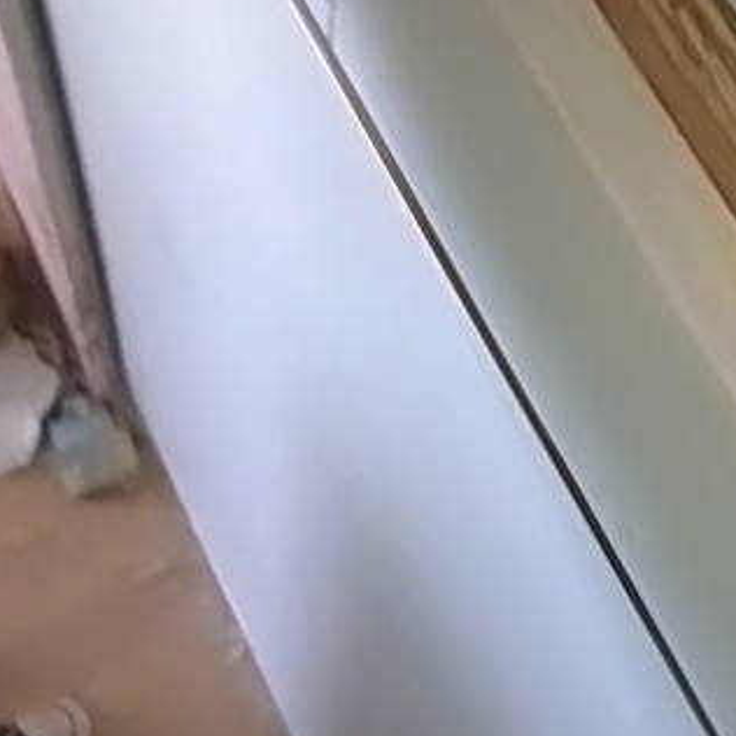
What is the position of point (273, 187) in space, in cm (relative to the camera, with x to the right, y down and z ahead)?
(-9.0, -17.2, 133.1)

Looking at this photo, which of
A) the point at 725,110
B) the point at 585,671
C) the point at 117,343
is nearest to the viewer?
the point at 725,110

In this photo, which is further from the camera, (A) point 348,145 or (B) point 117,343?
(B) point 117,343

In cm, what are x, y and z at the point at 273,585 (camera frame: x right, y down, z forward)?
(-9.9, 23.0, 145.6)

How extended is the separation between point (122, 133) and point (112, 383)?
1.159 ft

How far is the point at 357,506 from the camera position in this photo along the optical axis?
138.9 cm

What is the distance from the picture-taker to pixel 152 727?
59.07 inches

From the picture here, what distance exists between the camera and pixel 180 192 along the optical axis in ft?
4.430

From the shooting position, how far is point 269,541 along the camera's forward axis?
4.739ft

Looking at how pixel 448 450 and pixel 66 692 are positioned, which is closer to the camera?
pixel 448 450

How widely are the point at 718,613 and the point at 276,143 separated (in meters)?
1.034

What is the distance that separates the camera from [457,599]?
1354 millimetres

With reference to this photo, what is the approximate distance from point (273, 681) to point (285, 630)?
0.066 metres

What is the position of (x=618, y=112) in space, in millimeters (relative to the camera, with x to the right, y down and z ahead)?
(60, -61, 335)

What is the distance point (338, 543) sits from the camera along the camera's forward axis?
141.0 centimetres

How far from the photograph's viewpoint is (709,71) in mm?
280

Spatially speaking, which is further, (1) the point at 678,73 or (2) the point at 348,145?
(2) the point at 348,145

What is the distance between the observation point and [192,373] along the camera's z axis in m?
1.434

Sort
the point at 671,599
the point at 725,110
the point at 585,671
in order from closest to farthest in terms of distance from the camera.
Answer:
the point at 725,110
the point at 671,599
the point at 585,671

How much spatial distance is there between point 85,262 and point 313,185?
254 millimetres

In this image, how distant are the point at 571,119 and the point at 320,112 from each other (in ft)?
3.164

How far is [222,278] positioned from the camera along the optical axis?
1.384m

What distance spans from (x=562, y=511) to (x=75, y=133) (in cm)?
58.6
